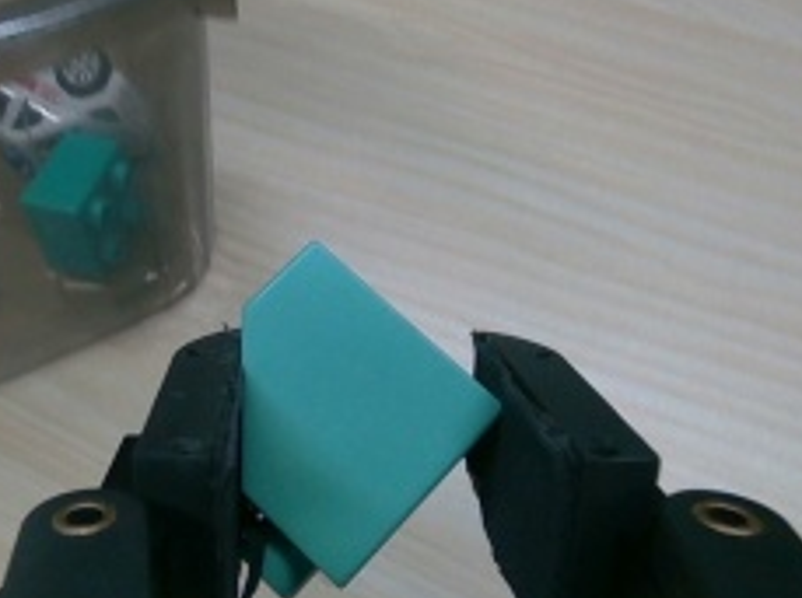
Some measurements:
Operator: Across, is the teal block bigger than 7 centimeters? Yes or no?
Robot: No.
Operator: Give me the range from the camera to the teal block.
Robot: 9.0 centimeters.
